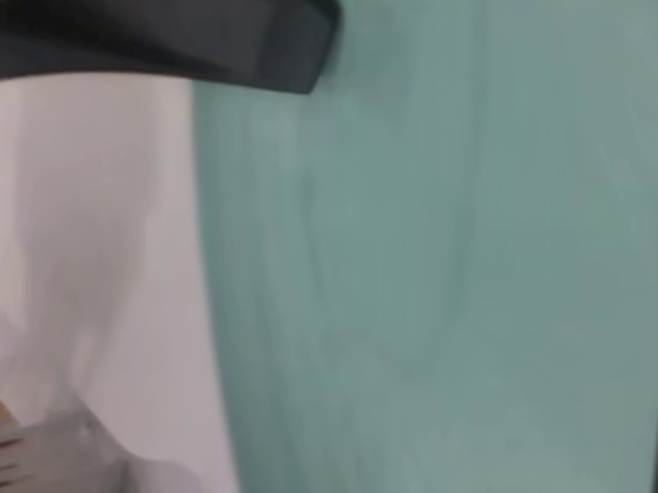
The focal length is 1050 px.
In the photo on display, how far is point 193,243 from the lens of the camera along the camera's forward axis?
0.43 metres

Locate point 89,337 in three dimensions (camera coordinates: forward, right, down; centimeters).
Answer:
(50.5, -11.3, 4.3)

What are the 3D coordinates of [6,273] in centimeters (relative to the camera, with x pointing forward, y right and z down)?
(56.9, -17.1, 1.4)

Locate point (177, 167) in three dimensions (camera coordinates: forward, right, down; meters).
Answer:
(0.432, -0.062, -0.032)

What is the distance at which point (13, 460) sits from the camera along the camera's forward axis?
128.7cm

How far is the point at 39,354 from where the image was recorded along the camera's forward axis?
0.55 m

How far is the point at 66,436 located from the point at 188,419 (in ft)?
3.10

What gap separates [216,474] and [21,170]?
20.4 centimetres

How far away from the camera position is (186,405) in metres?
0.44

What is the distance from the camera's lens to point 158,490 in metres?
1.21

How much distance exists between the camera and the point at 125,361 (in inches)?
18.93

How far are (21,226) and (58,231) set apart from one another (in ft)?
0.13

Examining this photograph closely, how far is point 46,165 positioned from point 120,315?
0.09 m

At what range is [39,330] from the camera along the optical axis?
546 millimetres

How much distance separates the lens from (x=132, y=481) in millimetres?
1254

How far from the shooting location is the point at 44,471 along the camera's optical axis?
1277mm
